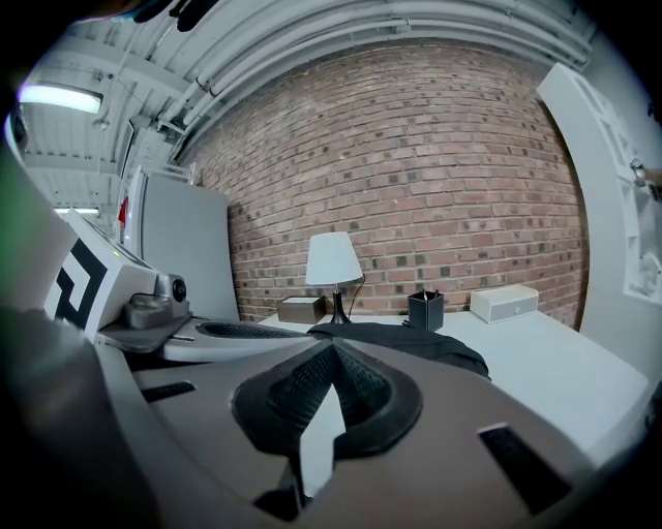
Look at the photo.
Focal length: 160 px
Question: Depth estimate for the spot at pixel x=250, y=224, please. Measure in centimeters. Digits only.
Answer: 88.5

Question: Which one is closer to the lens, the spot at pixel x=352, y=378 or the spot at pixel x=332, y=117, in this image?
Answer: spot at pixel x=352, y=378

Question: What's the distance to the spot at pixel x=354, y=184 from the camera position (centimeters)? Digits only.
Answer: 65.7

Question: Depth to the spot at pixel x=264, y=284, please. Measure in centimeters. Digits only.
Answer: 88.3

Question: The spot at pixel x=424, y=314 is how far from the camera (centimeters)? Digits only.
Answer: 43.4

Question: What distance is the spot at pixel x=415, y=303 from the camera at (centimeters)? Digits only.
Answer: 46.4

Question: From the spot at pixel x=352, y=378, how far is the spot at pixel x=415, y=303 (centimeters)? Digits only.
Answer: 46.8

